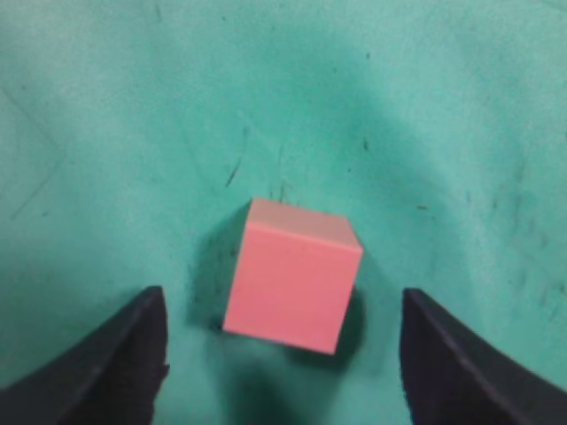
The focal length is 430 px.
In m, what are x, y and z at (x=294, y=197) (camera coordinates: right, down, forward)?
(0.003, 0.000, 0.132)

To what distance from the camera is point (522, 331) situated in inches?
5.56

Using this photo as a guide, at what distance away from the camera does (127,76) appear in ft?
0.414

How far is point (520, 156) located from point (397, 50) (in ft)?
0.159

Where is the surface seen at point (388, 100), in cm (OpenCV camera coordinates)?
(3.0, -2.8, 12.7)

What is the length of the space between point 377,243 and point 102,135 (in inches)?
3.52

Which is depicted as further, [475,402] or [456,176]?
[456,176]

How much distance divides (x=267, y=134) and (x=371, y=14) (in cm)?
4.4

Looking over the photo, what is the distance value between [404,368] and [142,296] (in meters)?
0.067

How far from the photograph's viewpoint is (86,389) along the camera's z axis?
0.069m

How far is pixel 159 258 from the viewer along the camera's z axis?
13.6cm

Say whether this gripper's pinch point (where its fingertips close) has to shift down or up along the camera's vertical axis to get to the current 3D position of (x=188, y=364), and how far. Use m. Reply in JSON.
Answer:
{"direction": "down", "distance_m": 0.030}

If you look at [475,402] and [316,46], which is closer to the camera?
[475,402]

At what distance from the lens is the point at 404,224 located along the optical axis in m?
0.134

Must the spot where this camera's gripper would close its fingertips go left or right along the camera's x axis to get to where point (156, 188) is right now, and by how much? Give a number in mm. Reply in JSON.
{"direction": "left", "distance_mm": 38}

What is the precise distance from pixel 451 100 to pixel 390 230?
4.2cm

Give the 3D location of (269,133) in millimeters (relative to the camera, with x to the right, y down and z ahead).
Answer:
(-5, -19, 129)

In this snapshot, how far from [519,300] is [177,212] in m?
0.111

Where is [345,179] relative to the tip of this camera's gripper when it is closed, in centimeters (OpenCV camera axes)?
(1.9, -3.1, 1.0)

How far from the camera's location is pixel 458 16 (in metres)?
0.123

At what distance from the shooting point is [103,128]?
129 millimetres

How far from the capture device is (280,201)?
0.434 feet

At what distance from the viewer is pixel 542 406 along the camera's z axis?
2.66 inches

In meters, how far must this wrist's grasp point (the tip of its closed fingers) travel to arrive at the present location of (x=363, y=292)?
0.031

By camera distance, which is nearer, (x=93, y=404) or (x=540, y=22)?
(x=93, y=404)
